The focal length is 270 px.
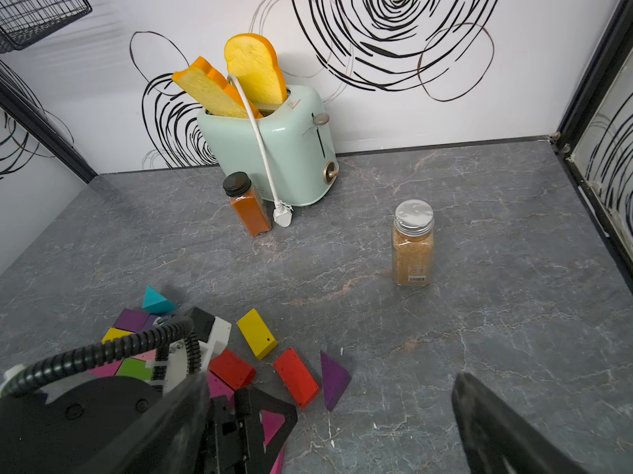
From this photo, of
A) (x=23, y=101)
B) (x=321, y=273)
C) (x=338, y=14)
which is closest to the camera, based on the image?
(x=321, y=273)

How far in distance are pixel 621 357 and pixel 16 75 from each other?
119.7cm

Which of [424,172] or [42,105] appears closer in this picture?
[424,172]

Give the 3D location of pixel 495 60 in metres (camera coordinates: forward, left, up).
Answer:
(0.440, -0.309, 0.285)

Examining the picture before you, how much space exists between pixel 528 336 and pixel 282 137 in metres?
0.396

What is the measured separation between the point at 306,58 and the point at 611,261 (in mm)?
558

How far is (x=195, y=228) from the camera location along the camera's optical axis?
21.83 inches

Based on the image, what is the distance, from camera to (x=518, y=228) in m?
0.377

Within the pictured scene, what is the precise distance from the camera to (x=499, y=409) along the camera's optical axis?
7.1cm

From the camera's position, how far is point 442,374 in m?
0.297

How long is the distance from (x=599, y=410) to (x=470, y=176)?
33.4 cm

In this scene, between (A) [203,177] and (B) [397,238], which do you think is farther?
(A) [203,177]

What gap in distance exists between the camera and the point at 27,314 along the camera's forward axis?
52.3cm

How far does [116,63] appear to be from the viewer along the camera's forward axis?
59.0 centimetres

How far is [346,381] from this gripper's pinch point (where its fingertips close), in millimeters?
237

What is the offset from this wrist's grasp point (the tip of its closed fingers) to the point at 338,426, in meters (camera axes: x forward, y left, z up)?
(0.199, -0.019, -0.146)

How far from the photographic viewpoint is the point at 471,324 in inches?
12.54

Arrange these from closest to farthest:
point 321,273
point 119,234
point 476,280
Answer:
point 476,280 → point 321,273 → point 119,234

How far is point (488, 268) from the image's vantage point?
354mm

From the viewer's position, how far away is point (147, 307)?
0.424 meters

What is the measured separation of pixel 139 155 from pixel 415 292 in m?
0.792

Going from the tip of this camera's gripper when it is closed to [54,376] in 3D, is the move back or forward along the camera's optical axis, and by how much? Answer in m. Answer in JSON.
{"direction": "forward", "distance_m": 0.030}

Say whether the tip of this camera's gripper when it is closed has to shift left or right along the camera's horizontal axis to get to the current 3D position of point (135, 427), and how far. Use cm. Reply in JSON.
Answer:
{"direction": "left", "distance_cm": 5.2}

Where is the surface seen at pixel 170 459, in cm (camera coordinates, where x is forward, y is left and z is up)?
(8.0, 4.2, -6.1)

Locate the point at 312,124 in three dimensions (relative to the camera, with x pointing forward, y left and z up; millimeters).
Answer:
(409, 5, 161)

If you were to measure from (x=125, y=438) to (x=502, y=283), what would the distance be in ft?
1.304
